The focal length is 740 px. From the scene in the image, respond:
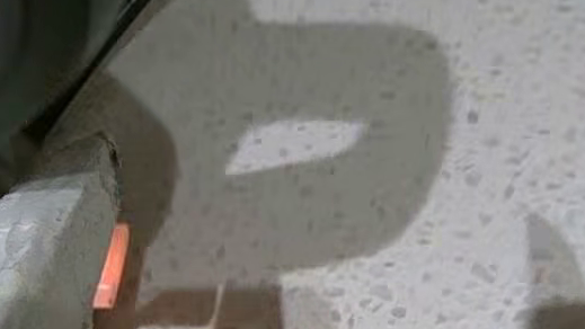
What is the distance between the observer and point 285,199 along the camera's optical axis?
196mm

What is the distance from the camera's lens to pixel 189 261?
0.190 metres

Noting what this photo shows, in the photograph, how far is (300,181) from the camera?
19.8cm

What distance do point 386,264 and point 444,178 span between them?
0.030 metres

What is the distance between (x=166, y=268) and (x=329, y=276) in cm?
4.3

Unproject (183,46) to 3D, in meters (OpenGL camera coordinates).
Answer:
(-0.034, 0.037, -0.237)

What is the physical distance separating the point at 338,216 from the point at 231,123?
0.046 m

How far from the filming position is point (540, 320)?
0.538 ft

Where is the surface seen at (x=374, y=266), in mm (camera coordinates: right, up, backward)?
(21, -25, -179)

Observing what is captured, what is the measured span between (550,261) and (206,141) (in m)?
0.100

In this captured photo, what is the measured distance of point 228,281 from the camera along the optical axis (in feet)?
0.605

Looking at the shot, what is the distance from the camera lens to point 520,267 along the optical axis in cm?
17.3

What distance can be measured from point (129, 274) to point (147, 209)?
2.0 centimetres

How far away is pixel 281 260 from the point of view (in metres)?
0.185

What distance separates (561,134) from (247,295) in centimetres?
9.4

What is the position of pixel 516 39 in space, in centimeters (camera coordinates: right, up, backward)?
(6.7, 3.7, -21.5)

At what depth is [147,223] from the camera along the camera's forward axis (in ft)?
0.654

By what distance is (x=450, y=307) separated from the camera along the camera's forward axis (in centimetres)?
17.0
